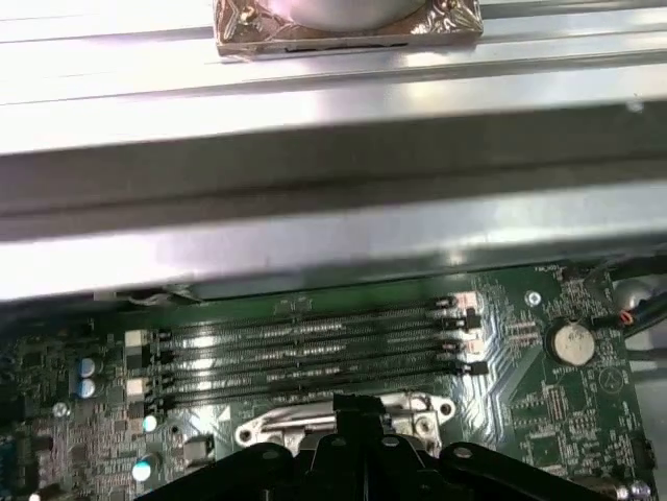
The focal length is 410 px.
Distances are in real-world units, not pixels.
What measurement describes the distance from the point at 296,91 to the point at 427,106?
7.9 cm

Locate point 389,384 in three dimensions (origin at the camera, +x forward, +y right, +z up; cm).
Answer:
(19.6, 2.7, -6.1)

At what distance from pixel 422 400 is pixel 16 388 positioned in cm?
19.0

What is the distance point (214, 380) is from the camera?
0.635 ft

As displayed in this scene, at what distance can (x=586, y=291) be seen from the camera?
0.210 metres

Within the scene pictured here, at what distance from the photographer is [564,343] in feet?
0.653

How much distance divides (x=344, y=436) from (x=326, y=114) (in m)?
0.186

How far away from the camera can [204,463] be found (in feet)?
0.607

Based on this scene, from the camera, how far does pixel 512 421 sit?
19.8 cm

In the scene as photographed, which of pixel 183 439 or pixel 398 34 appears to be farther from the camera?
pixel 398 34

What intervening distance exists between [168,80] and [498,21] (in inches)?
8.07

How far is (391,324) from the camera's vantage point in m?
0.200

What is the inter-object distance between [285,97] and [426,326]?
15.2 centimetres

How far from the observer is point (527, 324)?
0.675 feet

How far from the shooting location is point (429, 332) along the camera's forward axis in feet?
0.655

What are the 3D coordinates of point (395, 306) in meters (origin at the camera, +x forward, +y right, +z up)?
(0.202, 0.031, -0.024)

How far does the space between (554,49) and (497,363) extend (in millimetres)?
199

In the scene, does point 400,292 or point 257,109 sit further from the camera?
point 257,109

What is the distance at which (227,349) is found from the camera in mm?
196

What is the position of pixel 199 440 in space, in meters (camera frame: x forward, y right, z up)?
(0.185, -0.060, -0.083)
